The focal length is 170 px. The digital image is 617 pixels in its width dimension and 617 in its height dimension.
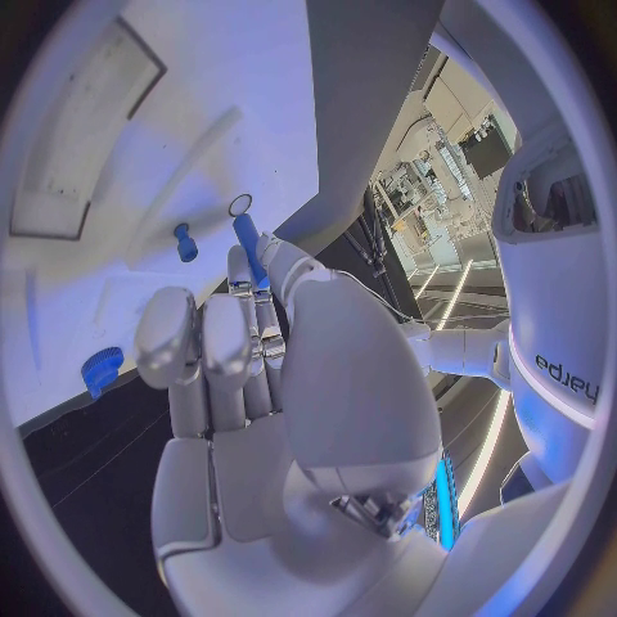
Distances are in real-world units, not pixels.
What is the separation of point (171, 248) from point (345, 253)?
618 mm

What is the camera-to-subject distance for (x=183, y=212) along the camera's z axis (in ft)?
0.314

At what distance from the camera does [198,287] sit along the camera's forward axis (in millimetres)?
200

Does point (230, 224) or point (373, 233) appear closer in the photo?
point (230, 224)

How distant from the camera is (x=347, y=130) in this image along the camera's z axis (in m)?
0.141

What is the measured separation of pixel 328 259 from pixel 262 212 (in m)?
0.494

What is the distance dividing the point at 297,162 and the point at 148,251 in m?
0.140

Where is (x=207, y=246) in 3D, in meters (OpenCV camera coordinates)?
(-0.090, -0.048, 0.148)

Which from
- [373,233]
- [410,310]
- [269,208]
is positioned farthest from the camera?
[410,310]

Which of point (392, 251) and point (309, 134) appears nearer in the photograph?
point (309, 134)

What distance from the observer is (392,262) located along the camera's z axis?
1303 millimetres

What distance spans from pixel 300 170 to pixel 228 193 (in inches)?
3.10

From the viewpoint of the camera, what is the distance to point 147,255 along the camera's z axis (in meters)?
0.096

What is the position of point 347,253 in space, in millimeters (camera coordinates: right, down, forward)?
(176, -171, 654)

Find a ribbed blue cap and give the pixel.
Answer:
(102, 368)

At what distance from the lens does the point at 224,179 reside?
3.99 inches

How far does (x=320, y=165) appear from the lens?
17.0 centimetres

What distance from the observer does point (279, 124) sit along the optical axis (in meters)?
0.093

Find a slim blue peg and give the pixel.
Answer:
[250, 251]

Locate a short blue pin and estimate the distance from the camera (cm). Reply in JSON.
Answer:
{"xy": [185, 243], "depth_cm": 9.9}
